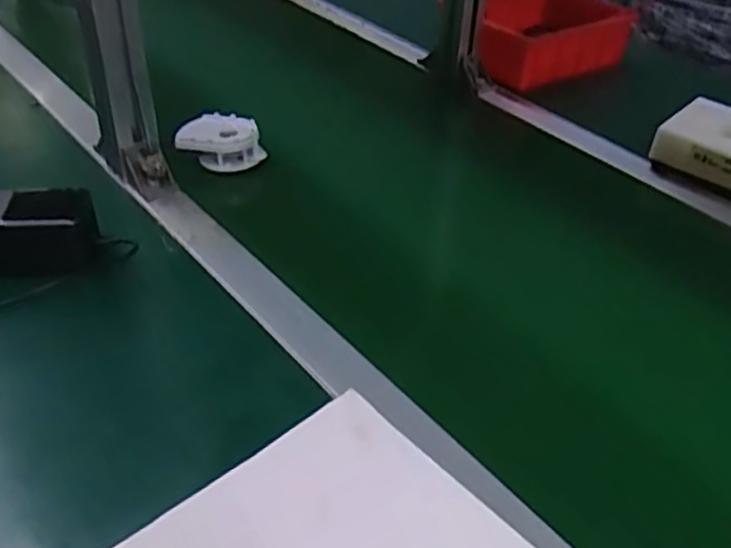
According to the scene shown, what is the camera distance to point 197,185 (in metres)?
0.737

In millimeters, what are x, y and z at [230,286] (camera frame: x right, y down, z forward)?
(-110, 10, 604)

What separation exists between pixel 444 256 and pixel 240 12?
1.683 ft

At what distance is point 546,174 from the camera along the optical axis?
942 mm

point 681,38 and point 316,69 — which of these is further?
point 681,38

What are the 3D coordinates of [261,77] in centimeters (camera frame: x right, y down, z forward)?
(-15.7, -29.7, 110.3)

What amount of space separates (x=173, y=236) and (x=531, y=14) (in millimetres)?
740

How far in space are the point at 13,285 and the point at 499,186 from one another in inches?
25.80

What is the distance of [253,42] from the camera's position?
1.127 m

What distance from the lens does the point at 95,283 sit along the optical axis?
1.856 feet

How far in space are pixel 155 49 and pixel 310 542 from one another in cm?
90.2

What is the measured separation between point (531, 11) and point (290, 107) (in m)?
0.405

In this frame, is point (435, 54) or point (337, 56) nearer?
point (435, 54)

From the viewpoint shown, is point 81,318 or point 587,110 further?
point 587,110

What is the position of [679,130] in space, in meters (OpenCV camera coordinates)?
(0.332, -0.152, 0.752)

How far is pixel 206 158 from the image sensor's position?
717mm

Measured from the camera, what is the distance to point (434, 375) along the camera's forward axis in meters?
0.915

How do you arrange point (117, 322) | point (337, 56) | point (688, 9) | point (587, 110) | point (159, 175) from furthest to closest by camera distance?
point (688, 9) → point (337, 56) → point (587, 110) → point (159, 175) → point (117, 322)

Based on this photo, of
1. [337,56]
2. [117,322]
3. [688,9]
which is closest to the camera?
[117,322]

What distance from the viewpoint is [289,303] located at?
57.6 cm

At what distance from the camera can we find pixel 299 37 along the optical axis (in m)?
1.109

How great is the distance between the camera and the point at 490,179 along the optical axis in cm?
103.5

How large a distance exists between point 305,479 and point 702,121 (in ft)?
1.954
